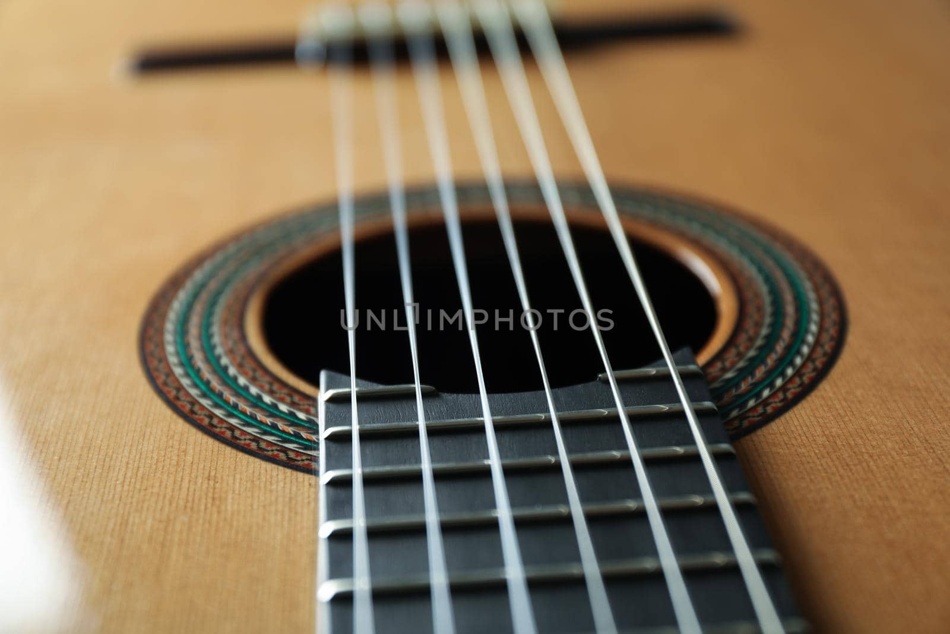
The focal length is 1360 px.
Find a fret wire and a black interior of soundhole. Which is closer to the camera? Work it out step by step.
Fret wire: pixel (557, 571), depth ≈ 17.5 cm
Black interior of soundhole: pixel (491, 293), depth ≈ 26.5 cm
Comparison: 17.5 < 26.5
Closer: fret wire
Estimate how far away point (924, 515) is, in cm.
18.7
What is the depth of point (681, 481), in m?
0.188
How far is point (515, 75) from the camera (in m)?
0.307
